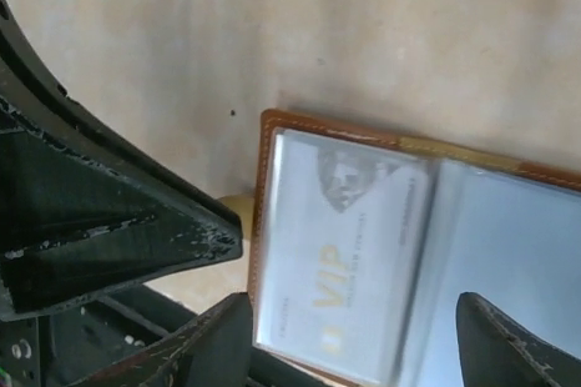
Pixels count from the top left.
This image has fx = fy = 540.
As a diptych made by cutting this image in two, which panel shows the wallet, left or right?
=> right
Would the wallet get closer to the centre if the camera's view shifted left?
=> no
